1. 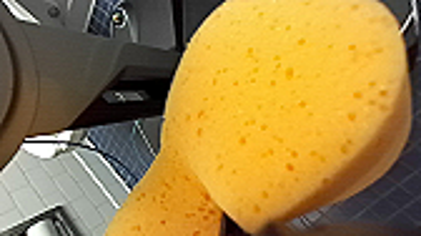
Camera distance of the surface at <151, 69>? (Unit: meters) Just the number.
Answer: 0.226
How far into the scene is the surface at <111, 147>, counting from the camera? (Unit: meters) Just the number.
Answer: 1.096
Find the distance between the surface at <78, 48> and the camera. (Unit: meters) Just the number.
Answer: 0.162
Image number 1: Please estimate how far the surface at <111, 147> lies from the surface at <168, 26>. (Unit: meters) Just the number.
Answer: 0.776
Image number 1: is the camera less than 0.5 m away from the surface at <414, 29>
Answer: yes
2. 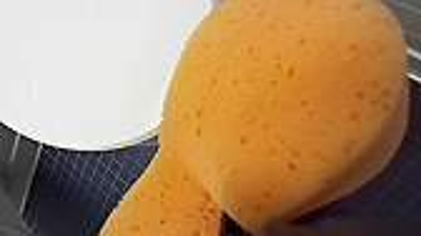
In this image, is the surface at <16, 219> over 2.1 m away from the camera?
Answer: no
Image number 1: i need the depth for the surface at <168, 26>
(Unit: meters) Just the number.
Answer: 0.522
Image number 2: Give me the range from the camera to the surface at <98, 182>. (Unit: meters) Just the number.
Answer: 0.900
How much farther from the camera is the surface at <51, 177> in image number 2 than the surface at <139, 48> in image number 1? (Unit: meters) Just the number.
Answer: 0.797
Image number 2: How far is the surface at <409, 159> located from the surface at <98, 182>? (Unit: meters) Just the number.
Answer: 0.997
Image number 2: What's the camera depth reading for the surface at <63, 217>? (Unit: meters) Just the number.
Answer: 1.014
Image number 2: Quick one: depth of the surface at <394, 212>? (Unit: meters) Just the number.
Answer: 0.496
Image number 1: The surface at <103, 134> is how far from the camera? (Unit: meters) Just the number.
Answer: 1.106
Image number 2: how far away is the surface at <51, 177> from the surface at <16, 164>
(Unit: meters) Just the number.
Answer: 0.148
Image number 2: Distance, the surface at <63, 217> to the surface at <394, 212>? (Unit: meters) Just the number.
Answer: 1.231
